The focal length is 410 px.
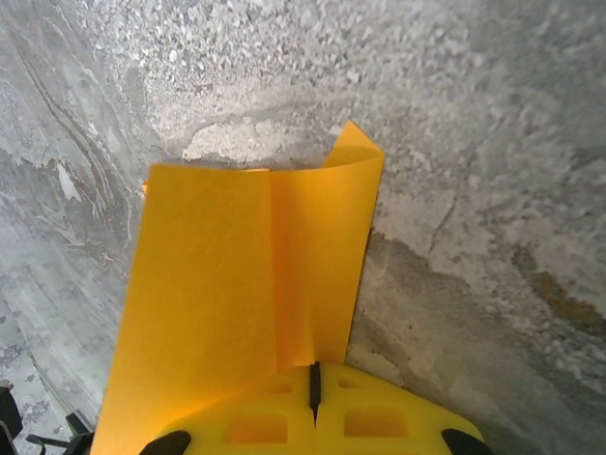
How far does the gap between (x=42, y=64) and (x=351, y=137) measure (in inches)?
5.58

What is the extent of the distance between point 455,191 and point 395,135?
1.2cm

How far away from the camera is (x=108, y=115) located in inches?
5.01

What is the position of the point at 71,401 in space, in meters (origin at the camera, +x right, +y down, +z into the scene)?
(-0.288, 0.217, 0.502)

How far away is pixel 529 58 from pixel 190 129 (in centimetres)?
7.5

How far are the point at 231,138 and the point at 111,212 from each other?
9.2 cm

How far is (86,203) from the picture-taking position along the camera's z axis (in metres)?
0.17

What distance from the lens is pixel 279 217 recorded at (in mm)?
81

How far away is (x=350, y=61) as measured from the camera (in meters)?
0.06

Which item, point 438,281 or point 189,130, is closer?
point 438,281

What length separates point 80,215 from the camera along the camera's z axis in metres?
0.19

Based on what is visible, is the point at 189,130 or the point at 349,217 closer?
the point at 349,217

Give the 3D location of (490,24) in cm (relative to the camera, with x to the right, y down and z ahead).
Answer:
(2.2, -2.3, 4.6)

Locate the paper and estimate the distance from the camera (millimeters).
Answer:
(248, 273), 80 millimeters

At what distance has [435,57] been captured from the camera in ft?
0.17

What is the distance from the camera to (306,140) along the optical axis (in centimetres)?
7.3

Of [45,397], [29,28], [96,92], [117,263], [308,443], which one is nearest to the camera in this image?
[308,443]

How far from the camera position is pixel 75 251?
21.8 cm
